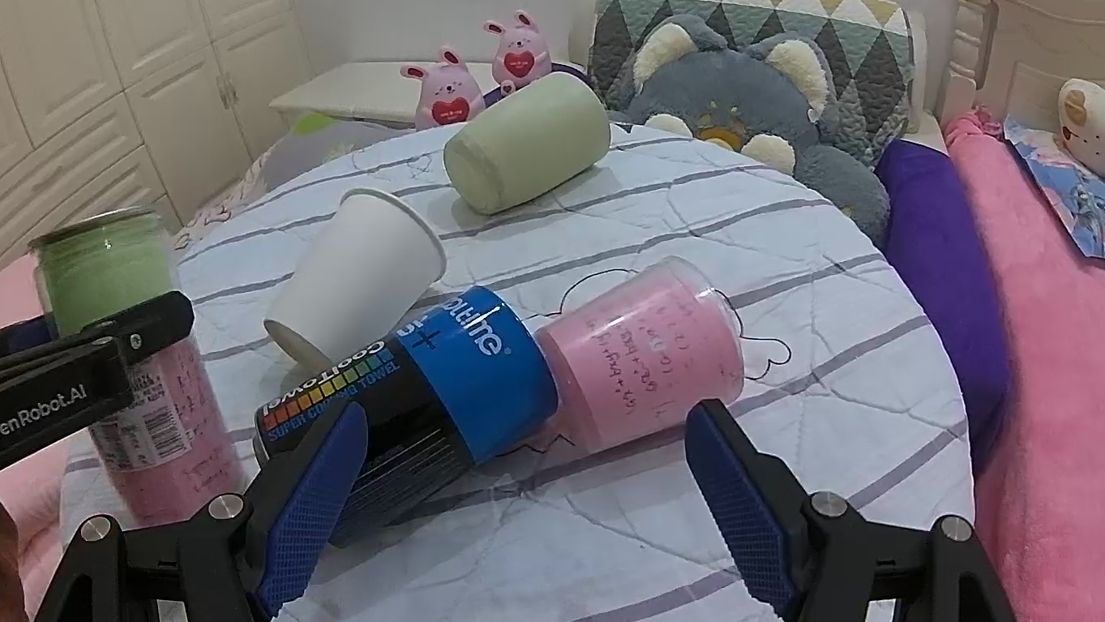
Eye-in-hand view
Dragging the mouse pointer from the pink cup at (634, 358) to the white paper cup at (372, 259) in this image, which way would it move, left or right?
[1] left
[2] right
1
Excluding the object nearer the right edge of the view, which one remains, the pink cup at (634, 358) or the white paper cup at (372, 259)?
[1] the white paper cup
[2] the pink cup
1
